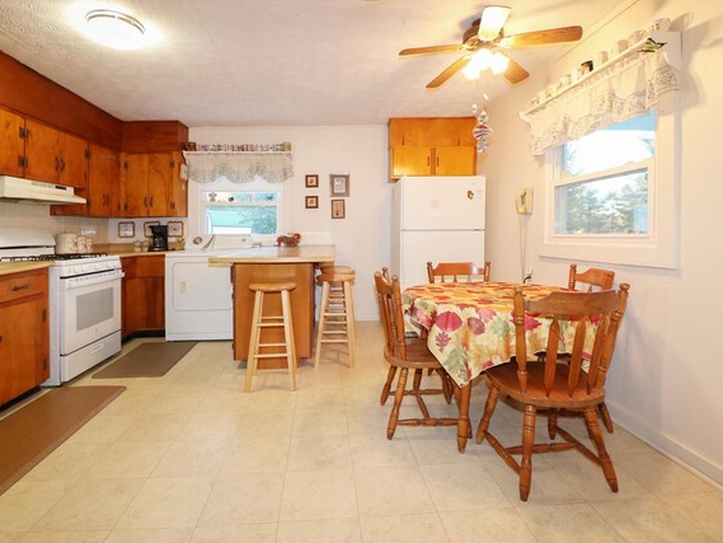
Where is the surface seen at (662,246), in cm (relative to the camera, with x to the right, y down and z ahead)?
(147, -12, 188)

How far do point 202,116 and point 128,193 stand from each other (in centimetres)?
118

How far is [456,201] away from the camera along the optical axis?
143 inches

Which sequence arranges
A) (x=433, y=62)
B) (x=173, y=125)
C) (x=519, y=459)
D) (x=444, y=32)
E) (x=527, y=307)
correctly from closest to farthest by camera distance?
(x=527, y=307), (x=519, y=459), (x=444, y=32), (x=433, y=62), (x=173, y=125)

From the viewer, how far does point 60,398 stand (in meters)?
2.43

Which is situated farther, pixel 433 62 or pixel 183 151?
pixel 183 151

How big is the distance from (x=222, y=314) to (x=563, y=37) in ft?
11.3

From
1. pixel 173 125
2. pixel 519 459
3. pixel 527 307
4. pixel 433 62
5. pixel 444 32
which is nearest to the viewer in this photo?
pixel 527 307

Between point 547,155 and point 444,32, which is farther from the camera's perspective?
point 547,155

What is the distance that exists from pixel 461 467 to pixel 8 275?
278 cm

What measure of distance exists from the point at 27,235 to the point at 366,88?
10.1ft

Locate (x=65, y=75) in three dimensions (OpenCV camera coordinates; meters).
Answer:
(-2.37, -1.57, 2.95)

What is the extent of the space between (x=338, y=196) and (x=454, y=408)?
114 inches

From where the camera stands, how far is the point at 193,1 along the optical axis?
2.08 metres

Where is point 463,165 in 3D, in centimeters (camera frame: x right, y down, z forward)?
(109, -113, 408)

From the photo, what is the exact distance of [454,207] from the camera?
3621mm

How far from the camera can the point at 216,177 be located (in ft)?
14.1

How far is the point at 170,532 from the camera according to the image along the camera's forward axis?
134cm

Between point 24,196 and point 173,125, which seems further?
point 173,125

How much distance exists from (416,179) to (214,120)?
234 centimetres

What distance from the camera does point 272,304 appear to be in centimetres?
287

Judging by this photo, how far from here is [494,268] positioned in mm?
3725

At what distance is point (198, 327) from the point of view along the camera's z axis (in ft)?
12.4
